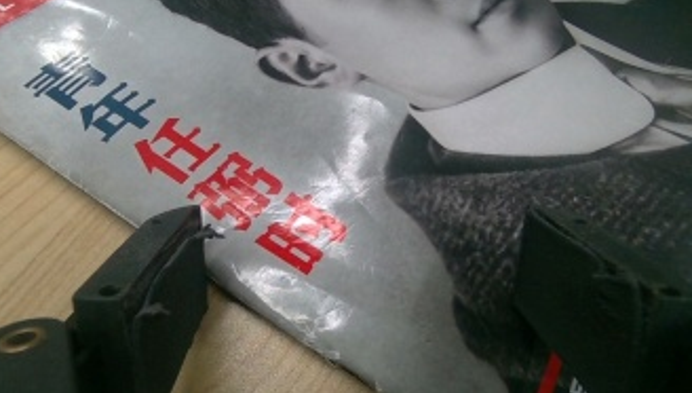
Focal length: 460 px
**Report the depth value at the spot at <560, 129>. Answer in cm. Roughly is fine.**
13 cm, roughly.

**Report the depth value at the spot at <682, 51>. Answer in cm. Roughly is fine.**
15 cm, roughly.

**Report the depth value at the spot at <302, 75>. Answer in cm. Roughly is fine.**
13 cm, roughly.

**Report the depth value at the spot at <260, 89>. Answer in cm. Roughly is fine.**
13 cm, roughly.

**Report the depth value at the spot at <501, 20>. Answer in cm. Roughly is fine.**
15 cm, roughly.

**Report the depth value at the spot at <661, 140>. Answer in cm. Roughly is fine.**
13 cm, roughly.

